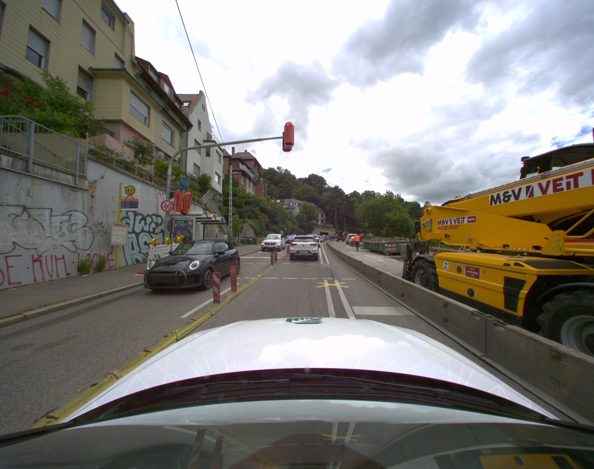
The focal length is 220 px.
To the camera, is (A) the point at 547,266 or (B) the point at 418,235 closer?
(A) the point at 547,266

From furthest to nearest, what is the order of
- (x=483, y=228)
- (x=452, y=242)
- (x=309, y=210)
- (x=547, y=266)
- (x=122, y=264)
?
(x=309, y=210)
(x=122, y=264)
(x=452, y=242)
(x=483, y=228)
(x=547, y=266)

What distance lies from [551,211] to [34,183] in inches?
482

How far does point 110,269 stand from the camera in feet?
29.2

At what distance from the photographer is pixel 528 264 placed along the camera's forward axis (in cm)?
285

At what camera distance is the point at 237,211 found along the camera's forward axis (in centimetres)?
3047

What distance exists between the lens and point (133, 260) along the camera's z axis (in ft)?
33.3

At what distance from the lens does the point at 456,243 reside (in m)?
5.10

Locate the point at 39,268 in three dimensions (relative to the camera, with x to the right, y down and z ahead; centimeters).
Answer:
(-770, 103, 654)

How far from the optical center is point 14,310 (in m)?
4.41

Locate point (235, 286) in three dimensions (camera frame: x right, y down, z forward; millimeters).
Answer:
(-1760, 1405, 5921)

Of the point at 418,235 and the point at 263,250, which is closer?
the point at 418,235

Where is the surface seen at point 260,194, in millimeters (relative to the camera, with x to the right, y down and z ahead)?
(-11211, -10516, 60934)

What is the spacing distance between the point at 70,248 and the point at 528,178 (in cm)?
1219

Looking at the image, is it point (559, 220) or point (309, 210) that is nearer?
point (559, 220)

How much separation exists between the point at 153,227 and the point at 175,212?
215 centimetres

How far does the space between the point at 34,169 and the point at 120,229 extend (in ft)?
10.2

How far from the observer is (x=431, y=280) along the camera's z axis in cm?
475

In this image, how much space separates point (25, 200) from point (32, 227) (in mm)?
766

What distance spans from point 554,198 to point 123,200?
41.0ft

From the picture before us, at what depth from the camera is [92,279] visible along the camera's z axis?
714 cm

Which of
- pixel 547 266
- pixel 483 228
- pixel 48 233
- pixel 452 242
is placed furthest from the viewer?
pixel 48 233

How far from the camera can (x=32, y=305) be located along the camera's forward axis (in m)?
4.70
